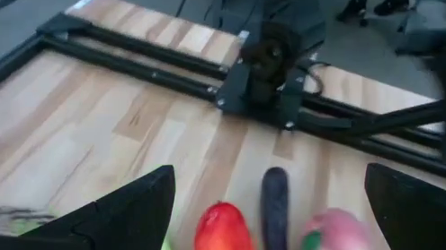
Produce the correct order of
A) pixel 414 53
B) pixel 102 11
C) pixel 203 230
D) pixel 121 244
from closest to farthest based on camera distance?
pixel 121 244, pixel 414 53, pixel 203 230, pixel 102 11

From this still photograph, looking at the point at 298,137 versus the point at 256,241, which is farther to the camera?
the point at 298,137

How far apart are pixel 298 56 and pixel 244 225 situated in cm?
21.6

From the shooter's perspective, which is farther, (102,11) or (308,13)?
(102,11)

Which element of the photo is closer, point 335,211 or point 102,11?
point 335,211

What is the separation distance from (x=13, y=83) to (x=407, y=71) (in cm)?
226.7

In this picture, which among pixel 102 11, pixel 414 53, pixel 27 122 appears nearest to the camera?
pixel 414 53

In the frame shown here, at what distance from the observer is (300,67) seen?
0.531 meters

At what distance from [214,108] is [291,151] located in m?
0.139

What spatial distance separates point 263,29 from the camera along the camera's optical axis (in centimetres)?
36.9

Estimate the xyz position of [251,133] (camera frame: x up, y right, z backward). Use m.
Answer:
(-0.014, 0.044, -0.441)

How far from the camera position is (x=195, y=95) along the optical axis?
0.474 meters

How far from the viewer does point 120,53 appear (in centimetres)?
52.1

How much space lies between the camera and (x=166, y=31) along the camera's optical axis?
1.912ft

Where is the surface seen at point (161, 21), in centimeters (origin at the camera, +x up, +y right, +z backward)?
(21.2, -12.4, -60.3)

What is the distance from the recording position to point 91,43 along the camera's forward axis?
20.84 inches

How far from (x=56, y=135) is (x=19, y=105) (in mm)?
81

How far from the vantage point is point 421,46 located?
8.63 inches

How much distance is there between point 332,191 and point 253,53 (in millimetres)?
220

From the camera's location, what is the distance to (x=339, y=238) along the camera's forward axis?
29.0cm

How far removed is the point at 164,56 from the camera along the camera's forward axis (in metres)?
0.518

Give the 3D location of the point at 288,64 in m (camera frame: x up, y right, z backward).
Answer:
(0.081, 0.087, -0.382)

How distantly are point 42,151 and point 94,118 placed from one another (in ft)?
0.253
